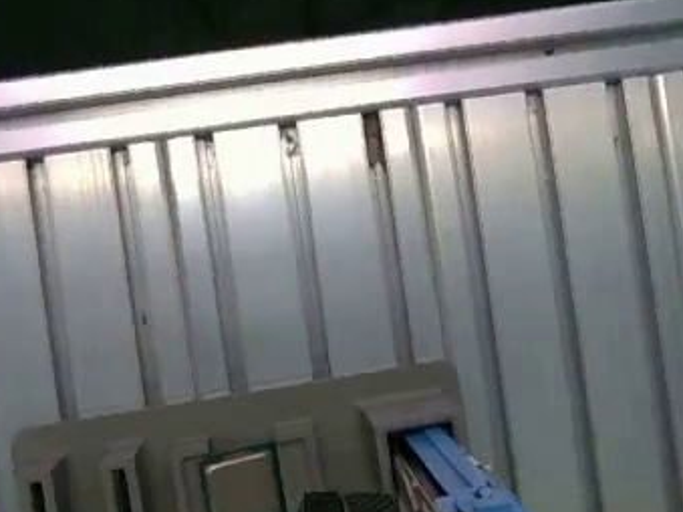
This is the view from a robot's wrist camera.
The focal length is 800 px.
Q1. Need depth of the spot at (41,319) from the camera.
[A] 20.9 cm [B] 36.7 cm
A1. [B]

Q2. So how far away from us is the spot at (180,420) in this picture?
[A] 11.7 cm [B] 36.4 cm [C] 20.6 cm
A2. [B]

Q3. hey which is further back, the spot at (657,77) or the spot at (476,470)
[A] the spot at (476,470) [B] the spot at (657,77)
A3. [B]

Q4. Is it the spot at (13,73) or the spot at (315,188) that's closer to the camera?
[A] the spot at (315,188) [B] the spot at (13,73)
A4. [A]

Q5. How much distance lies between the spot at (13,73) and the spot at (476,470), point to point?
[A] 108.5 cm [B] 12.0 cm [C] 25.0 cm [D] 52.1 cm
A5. [A]

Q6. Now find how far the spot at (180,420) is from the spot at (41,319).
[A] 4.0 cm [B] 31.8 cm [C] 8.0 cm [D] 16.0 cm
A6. [C]

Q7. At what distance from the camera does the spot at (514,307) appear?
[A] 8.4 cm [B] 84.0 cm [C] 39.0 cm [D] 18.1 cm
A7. [C]

